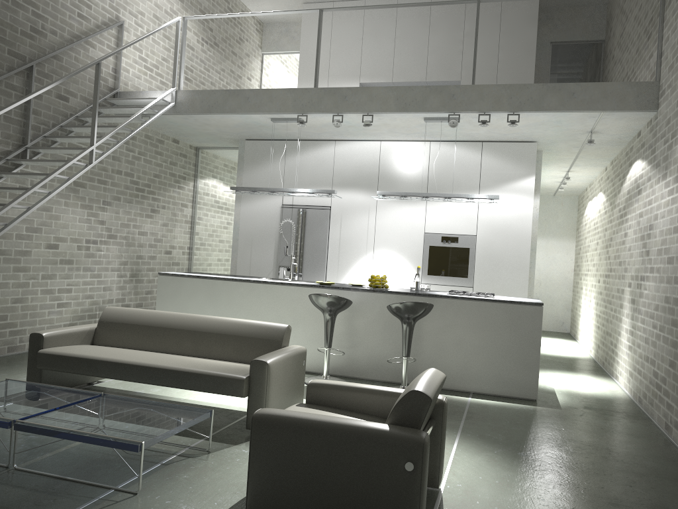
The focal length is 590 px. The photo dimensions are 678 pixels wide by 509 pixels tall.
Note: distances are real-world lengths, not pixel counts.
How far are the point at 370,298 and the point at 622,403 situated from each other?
9.14 feet

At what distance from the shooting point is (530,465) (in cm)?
390

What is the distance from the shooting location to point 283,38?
1192cm

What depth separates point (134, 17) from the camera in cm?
807

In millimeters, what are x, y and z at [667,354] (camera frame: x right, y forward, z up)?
(2822, 5041, -855)

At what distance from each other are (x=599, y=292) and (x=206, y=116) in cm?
635

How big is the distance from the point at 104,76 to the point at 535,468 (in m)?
6.78

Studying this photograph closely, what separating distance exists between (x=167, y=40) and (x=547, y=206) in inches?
339

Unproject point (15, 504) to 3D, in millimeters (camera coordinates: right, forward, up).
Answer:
(-1559, 2831, -1205)

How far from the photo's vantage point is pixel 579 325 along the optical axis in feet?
36.8

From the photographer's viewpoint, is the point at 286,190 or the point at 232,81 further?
the point at 232,81

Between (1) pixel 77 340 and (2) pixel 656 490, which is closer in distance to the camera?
(2) pixel 656 490

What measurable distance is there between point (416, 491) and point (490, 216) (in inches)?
227

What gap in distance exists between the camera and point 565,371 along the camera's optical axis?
25.4 feet

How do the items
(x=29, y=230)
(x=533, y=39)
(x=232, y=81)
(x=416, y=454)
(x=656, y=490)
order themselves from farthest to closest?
(x=232, y=81), (x=533, y=39), (x=29, y=230), (x=656, y=490), (x=416, y=454)

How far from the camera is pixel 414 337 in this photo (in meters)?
6.19

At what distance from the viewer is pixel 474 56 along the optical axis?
6.49 metres

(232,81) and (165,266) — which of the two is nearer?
(165,266)

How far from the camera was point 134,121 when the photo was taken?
705 cm

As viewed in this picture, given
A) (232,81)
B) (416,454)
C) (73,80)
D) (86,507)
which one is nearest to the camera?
(416,454)

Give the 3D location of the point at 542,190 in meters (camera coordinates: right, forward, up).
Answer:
(4.28, 12.34, 1.34)

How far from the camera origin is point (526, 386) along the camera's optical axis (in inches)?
231

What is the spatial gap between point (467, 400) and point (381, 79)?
261 inches
